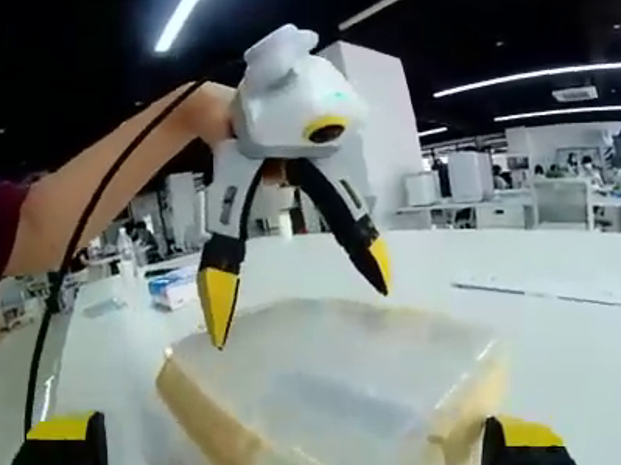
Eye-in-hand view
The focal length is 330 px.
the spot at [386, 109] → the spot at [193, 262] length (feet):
9.3
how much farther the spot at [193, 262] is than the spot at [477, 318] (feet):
3.5
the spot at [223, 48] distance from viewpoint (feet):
10.3
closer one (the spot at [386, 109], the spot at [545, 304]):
spot at [545, 304]
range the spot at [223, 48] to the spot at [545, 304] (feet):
12.2
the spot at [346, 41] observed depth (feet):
10.9
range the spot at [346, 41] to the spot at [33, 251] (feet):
12.7
